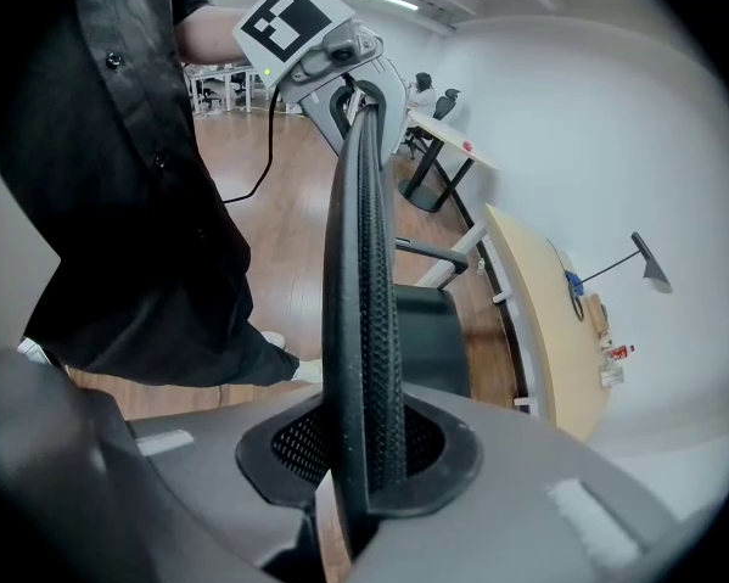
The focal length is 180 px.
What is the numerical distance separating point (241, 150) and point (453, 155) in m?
2.749

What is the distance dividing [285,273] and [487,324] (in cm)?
162.6

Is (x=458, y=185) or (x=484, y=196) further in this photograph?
(x=458, y=185)

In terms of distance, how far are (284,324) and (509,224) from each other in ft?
3.959

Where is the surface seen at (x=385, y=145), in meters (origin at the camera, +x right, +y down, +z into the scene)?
(0.021, -0.145, 0.153)

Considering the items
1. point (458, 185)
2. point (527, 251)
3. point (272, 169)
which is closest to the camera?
point (527, 251)

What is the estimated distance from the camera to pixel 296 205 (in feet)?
4.379

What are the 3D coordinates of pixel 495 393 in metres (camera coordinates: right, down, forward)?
(1.019, 0.793, 1.137)

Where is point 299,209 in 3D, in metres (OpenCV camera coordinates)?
(-0.504, -0.640, 1.322)

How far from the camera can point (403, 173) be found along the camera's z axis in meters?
2.108

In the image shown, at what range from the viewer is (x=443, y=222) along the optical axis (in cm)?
184.2

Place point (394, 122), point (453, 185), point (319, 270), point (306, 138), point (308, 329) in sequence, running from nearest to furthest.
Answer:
point (394, 122) < point (308, 329) < point (319, 270) < point (453, 185) < point (306, 138)

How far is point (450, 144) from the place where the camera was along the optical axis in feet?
3.557

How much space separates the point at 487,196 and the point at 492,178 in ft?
0.719

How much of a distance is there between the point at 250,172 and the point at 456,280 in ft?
7.033

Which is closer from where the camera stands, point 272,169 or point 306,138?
point 272,169

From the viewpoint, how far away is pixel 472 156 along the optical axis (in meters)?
1.102

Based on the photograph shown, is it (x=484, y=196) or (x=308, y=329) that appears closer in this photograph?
(x=308, y=329)

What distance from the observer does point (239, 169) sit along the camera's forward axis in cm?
134.8

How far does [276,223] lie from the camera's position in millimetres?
1209

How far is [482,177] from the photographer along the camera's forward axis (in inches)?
67.89

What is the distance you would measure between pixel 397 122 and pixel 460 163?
2761 millimetres

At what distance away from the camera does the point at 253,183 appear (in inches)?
51.92
